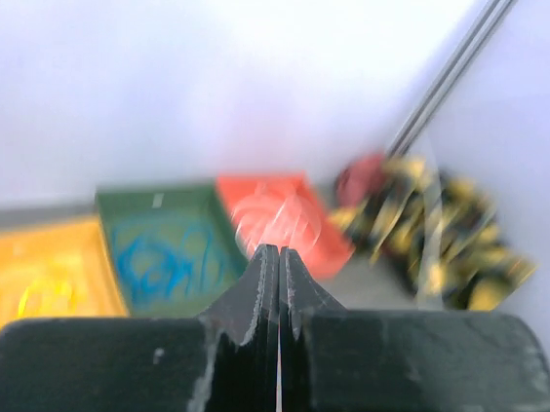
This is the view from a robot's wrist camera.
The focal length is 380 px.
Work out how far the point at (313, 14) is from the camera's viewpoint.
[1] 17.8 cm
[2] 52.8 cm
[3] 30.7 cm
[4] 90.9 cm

2

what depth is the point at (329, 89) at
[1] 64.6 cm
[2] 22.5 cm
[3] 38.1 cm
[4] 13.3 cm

1

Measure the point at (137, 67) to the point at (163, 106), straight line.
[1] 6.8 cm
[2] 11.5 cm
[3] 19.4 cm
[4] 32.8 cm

1

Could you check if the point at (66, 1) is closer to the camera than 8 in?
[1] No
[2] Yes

1

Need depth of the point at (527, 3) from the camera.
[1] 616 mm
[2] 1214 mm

1

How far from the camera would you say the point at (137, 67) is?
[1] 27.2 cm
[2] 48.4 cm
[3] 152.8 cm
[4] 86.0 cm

2

